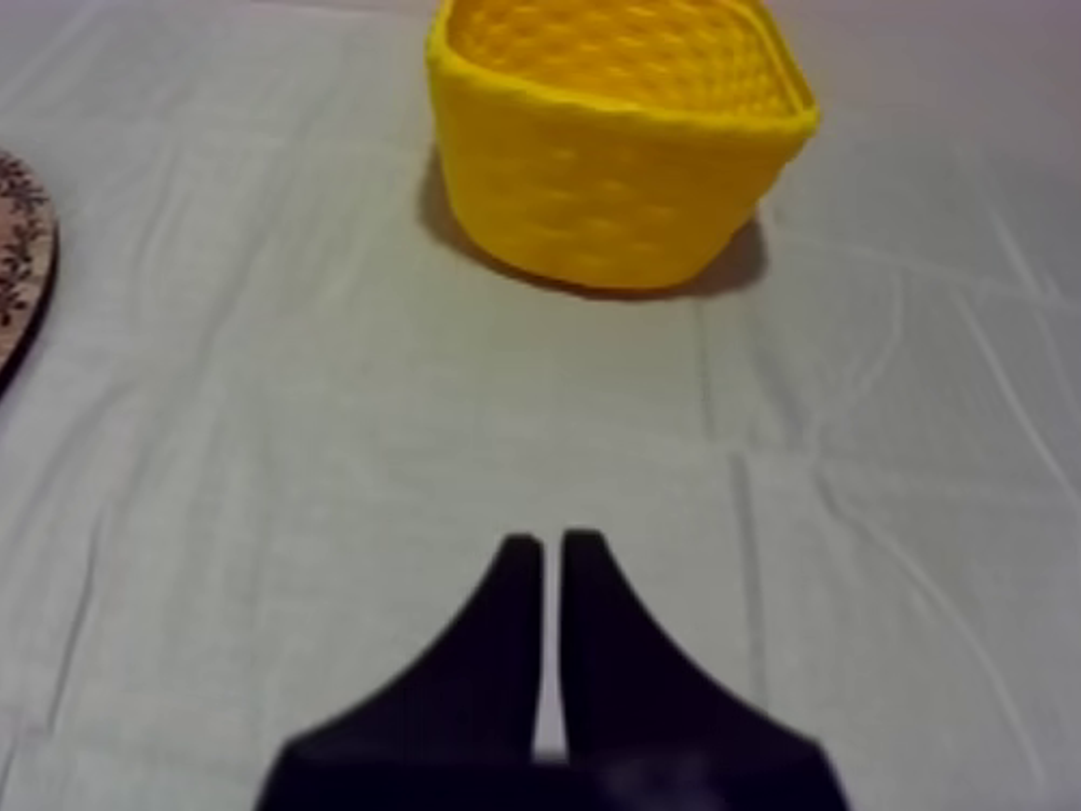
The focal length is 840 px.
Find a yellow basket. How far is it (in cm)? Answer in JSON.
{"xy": [628, 108], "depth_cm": 31.2}
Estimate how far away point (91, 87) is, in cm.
45.2
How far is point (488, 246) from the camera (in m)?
0.388
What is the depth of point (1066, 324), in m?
0.476
